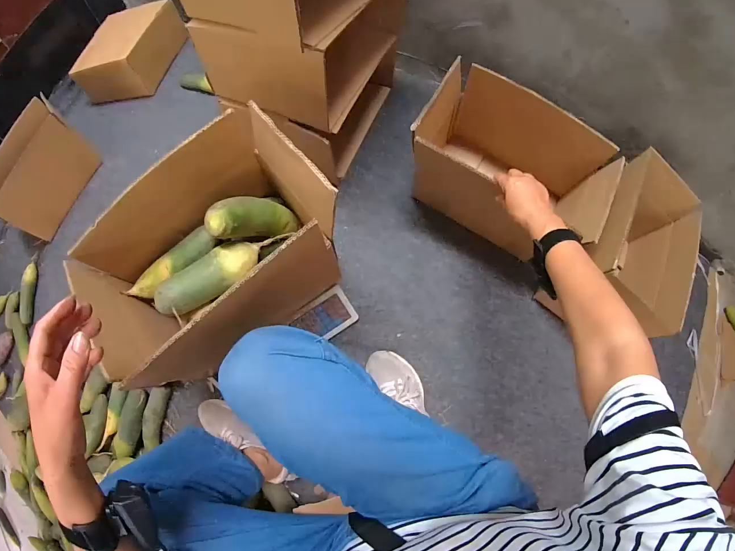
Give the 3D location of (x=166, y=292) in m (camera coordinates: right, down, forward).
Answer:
(-0.297, 0.026, 0.458)

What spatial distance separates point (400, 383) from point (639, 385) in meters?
0.481

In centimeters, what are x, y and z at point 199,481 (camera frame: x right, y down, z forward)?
(-23.6, 28.4, 38.5)

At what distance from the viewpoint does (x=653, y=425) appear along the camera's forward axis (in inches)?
7.05

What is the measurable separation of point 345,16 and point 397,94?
435mm

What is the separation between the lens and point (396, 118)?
2.676 ft

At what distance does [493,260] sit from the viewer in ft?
2.503

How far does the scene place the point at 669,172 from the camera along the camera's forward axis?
0.510 metres

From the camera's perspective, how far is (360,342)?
2.355 ft

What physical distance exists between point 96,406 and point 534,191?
38.87 inches

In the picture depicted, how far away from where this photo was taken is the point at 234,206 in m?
0.465

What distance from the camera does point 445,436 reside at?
0.378 m

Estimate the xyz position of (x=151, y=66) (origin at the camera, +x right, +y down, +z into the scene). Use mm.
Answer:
(-723, -679, 841)

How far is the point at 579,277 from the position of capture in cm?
32.4

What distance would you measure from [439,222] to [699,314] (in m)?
0.853

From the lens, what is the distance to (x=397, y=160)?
801mm

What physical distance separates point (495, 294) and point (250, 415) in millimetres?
594
